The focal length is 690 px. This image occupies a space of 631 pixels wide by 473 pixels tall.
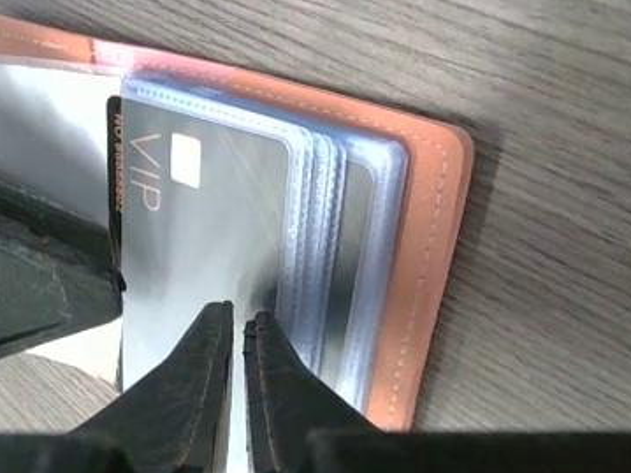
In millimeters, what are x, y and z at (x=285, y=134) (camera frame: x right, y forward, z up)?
(-6, 137, 20)

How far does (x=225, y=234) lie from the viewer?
0.152 meters

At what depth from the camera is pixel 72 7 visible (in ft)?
0.586

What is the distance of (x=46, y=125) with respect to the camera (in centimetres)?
18.2

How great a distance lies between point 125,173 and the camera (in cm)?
16.5

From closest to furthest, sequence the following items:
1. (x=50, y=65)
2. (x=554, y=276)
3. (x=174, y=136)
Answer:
(x=554, y=276) → (x=174, y=136) → (x=50, y=65)

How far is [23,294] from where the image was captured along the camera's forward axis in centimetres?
15.4

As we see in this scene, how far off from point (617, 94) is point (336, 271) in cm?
5.9

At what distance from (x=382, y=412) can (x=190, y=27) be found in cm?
9.7

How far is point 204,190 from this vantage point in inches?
5.98

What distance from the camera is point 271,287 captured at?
14.9 cm

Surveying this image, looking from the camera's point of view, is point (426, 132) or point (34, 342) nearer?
point (426, 132)

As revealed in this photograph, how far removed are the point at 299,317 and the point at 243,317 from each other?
15 millimetres

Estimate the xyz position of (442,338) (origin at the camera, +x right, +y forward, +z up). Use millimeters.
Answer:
(26, 144, -21)

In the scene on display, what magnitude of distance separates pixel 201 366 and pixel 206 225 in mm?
55

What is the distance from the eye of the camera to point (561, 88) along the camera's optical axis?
117mm

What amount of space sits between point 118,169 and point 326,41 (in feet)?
0.203

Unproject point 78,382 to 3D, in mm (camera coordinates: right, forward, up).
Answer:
(-83, 232, -51)

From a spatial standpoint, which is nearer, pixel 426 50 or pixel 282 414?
pixel 282 414

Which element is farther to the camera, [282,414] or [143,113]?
[143,113]

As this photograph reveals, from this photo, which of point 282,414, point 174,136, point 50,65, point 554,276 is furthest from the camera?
point 50,65

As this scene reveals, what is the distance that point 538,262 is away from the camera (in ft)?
0.420

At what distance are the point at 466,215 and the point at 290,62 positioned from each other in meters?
0.048
